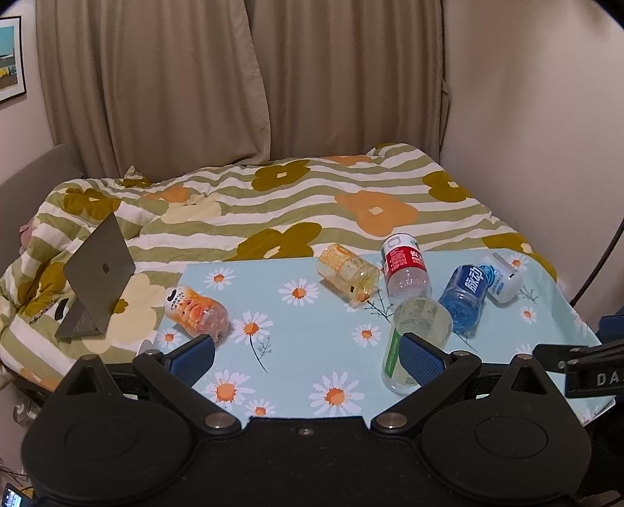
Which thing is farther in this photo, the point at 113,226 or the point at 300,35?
the point at 300,35

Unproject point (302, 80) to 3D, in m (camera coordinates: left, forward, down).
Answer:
(0.020, 1.220, -0.940)

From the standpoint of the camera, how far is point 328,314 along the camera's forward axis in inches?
16.33

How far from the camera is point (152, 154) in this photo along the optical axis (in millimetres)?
1380

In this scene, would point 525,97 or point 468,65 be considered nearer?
point 525,97

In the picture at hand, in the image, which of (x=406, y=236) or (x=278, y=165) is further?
(x=278, y=165)

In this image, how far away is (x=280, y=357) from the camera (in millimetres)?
363

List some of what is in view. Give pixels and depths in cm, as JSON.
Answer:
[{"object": "bed", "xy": [312, 202], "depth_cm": 95.8}, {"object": "table", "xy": [272, 281], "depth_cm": 47.2}]

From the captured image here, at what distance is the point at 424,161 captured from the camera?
1224 mm

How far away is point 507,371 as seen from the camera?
0.250 feet

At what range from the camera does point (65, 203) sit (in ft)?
2.68

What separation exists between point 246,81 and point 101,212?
83.7 cm

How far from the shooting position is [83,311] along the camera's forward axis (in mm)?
656

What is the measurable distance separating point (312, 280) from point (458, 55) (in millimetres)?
1381

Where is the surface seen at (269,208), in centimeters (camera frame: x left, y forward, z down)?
(13.3, 103.3, -22.2)

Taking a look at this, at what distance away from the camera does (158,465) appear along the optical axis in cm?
4.2

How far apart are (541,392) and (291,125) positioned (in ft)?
5.16

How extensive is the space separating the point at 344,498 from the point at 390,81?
5.569ft
